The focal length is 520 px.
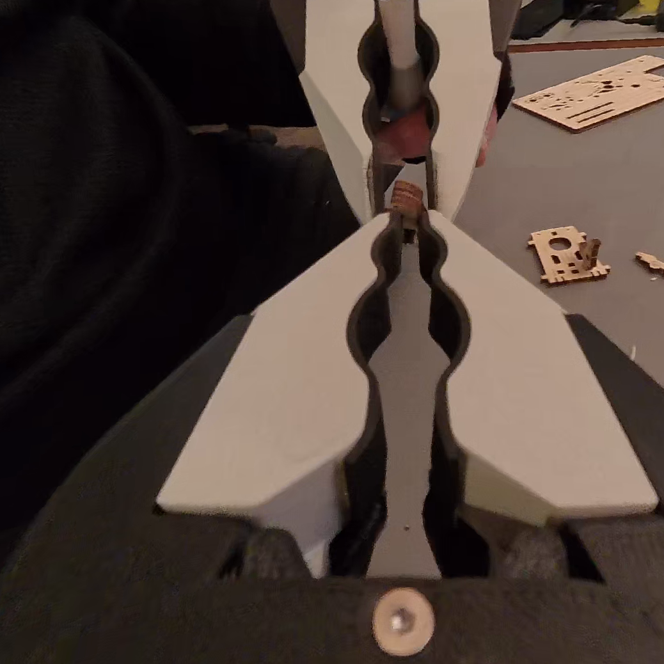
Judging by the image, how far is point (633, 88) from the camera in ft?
1.307

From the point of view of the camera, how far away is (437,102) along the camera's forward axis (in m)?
0.153

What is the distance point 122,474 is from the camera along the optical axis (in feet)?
0.245

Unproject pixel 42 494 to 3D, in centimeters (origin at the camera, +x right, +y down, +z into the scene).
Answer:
(-11.3, 6.2, 24.1)

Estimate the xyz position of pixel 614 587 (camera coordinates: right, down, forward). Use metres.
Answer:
(0.031, 0.027, 0.056)

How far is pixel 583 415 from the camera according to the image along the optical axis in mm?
73

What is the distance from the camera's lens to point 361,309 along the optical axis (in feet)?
0.317

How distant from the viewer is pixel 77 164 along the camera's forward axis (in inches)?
8.95

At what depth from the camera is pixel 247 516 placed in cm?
6.9

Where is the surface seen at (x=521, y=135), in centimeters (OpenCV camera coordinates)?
(16.0, -16.5, 39.1)

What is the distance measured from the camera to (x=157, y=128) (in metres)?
0.276

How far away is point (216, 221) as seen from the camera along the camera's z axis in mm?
297

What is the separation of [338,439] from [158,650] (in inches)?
1.17
